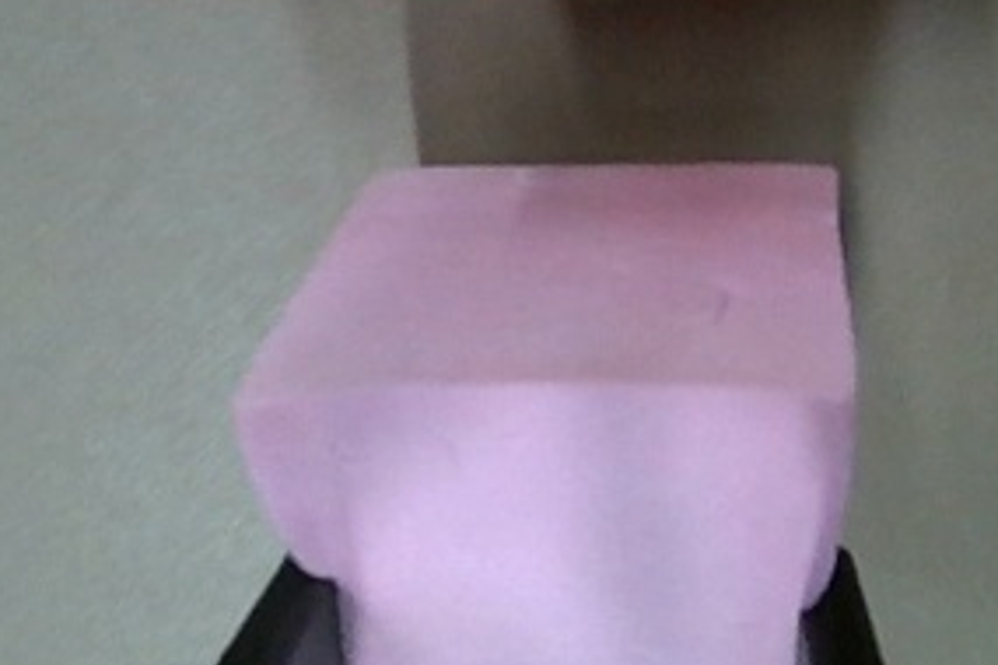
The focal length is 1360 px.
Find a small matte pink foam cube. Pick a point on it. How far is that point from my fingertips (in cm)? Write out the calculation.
Where the fingertips would meet: pixel (570, 657), depth ≈ 16.4 cm
Small matte pink foam cube: pixel (548, 407), depth ≈ 13.2 cm
Forward = object depth − fingertip depth = 13.2 − 16.4 = -3.2 cm
Right of the fingertips ≈ 0.0 cm
Down from the fingertips ≈ -3.7 cm
Distance = √(forward² + right² + down²) = √((-3.2)² + 0.0² + (-3.7)²) = 4.9 cm
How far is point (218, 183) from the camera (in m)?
0.203
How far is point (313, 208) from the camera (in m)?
0.205
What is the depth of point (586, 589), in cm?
14.1
